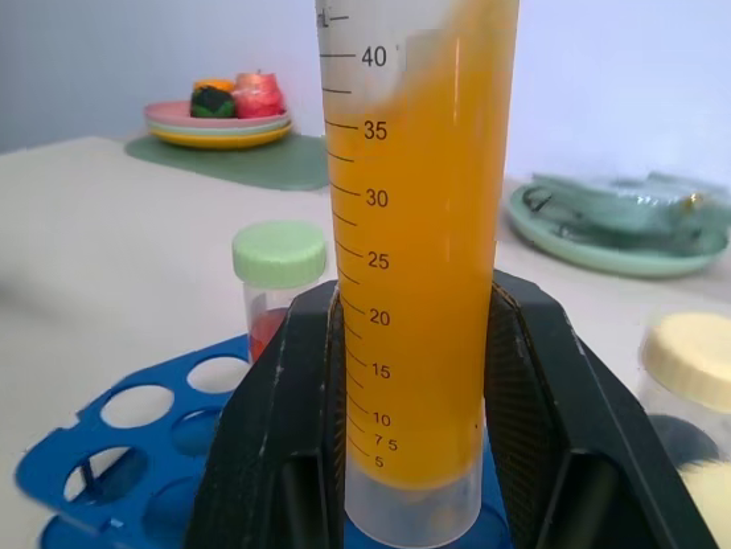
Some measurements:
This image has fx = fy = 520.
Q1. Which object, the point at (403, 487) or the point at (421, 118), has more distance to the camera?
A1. The point at (403, 487) is deeper.

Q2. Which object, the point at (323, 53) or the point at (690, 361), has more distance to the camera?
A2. The point at (690, 361) is deeper.

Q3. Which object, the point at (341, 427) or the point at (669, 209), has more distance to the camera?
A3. The point at (669, 209) is deeper.

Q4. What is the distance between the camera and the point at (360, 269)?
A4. 8.0 centimeters from the camera.

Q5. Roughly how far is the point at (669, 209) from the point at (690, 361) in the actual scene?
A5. I'd say 35.8 centimeters.

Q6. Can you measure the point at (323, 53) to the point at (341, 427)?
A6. approx 5.2 centimeters

